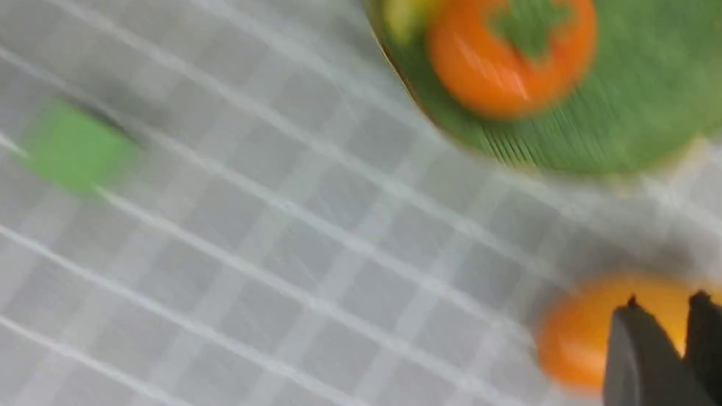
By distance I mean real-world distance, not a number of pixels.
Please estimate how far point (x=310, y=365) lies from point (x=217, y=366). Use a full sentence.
The estimated distance from point (x=217, y=366) to point (x=310, y=365) is 4.6 cm.

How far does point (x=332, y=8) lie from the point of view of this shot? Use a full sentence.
In this image, the depth of point (x=332, y=8) is roughly 35.0 cm.

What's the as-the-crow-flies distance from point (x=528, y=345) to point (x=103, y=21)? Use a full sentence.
The distance of point (x=528, y=345) from point (x=103, y=21) is about 27.4 cm.

